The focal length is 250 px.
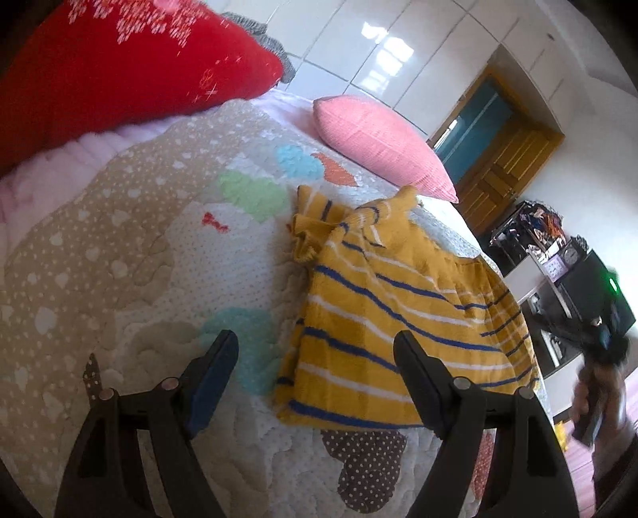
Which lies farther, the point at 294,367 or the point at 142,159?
the point at 142,159

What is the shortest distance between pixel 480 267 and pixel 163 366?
41.4 cm

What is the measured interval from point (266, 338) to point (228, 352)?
0.162ft

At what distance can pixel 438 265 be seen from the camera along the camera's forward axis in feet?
0.918

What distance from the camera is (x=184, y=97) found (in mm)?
243

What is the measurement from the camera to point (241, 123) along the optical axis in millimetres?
348

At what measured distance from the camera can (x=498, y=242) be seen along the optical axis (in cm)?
193.4

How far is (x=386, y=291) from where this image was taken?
0.638ft

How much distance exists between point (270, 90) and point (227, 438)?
1.107 m

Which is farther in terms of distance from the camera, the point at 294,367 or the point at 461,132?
the point at 461,132

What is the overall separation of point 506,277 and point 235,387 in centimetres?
212.4

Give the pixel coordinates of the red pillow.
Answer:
[120, 64]

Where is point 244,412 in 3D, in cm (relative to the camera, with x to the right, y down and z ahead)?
(-3.8, 7.6, 10.8)

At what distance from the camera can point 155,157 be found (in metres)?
0.193

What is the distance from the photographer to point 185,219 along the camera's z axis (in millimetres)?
171

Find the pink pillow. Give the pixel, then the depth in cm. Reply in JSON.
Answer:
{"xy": [379, 144], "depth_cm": 47.6}

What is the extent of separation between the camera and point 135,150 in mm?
181

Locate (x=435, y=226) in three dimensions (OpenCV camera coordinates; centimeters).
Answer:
(27.3, -9.1, 51.0)

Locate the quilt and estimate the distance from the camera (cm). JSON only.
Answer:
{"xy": [132, 247], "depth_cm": 12.9}

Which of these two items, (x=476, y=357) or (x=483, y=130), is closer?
(x=476, y=357)

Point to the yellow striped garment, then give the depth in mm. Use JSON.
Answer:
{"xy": [399, 319], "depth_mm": 179}
